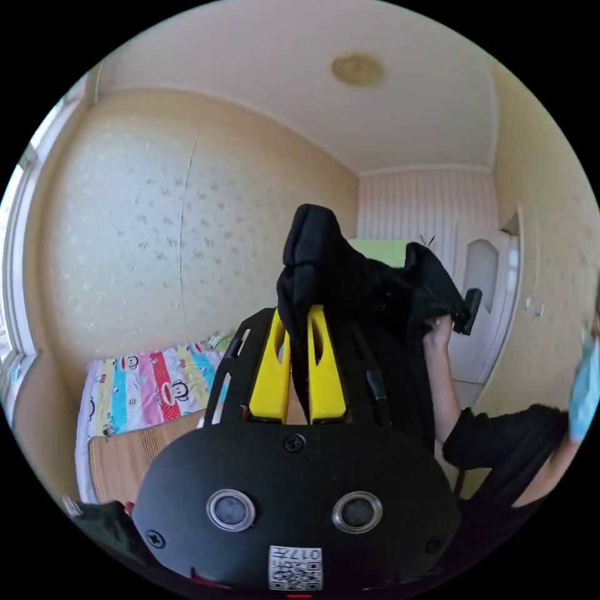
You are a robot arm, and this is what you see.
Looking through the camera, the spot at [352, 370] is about 76mm away.
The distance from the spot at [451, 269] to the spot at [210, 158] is 3012mm.
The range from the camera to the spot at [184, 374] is 996mm.
